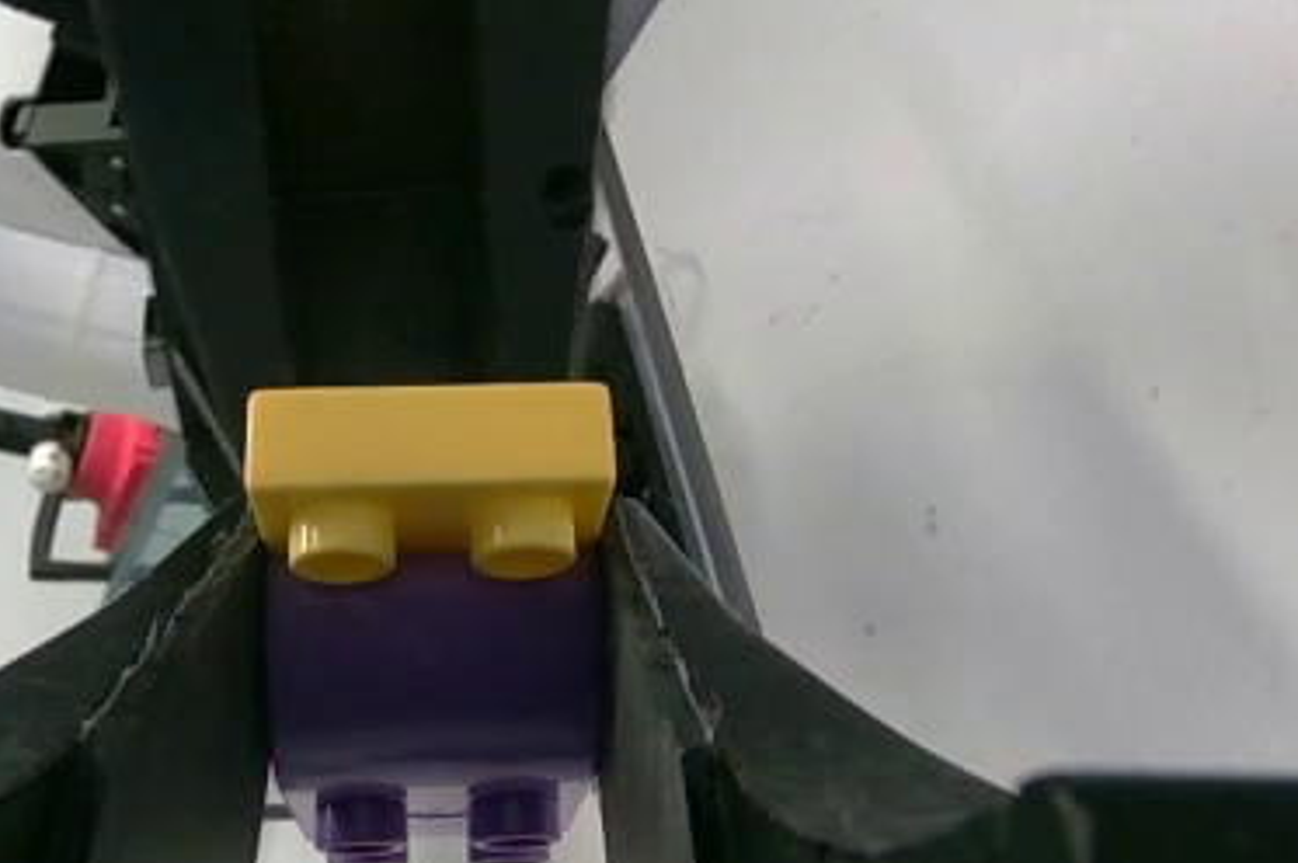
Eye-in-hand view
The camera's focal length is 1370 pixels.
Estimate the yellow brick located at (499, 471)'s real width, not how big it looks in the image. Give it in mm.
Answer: about 15 mm
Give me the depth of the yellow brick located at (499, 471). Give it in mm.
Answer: about 118 mm
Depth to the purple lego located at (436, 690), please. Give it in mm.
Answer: about 124 mm
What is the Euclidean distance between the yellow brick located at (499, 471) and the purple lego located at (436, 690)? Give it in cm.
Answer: about 2.2 cm
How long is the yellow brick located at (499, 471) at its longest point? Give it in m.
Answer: about 0.032 m
